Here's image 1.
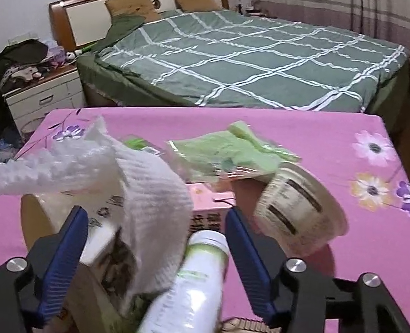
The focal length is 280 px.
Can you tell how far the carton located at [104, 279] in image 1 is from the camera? About 13.4 cm.
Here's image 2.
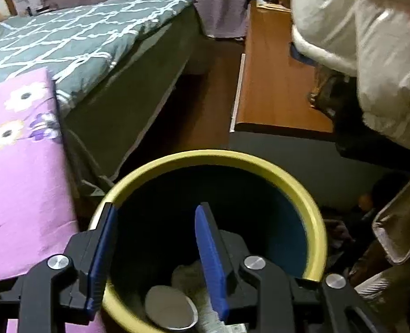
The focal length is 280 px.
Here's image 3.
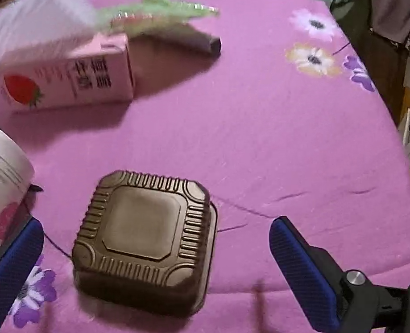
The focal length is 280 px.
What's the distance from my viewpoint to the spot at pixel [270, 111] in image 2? About 63.8 cm.
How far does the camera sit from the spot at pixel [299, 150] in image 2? About 61.2 cm.
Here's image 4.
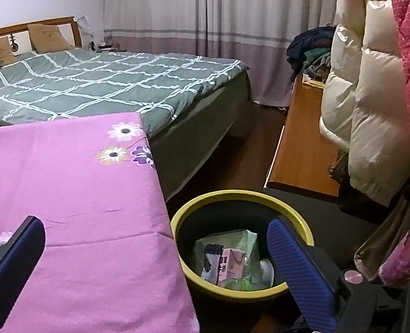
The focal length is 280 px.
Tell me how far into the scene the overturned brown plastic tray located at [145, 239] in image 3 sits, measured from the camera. About 11.7 cm.
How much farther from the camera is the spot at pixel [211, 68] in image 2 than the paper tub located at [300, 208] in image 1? 202.7 cm.
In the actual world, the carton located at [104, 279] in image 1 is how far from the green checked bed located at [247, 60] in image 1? About 133.9 cm.
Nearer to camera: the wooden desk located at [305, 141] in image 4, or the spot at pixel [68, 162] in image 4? The spot at pixel [68, 162] in image 4.
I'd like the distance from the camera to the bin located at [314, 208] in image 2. About 27.2 cm.
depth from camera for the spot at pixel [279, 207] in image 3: About 16.3 cm.
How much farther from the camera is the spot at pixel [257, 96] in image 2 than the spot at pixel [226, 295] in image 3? 56.4 cm.
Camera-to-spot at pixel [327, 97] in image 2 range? About 58.9 cm.
